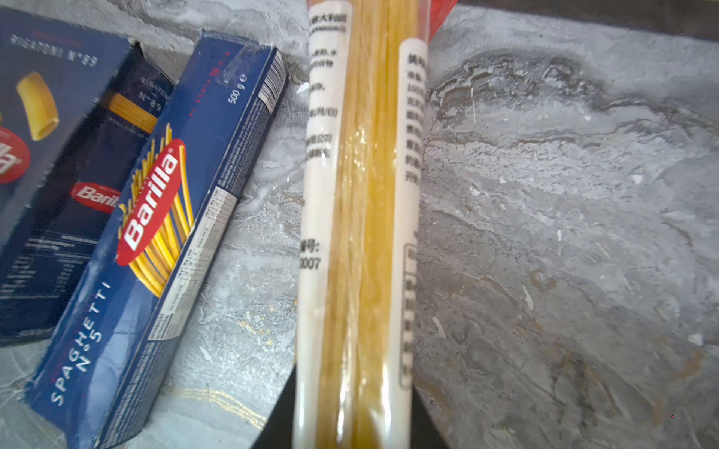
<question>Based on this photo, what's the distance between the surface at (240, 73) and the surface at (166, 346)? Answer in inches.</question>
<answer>7 inches.</answer>
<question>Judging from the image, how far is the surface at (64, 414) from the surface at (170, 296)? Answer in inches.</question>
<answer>3 inches.</answer>
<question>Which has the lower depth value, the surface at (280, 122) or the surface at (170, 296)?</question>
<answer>The surface at (170, 296).</answer>
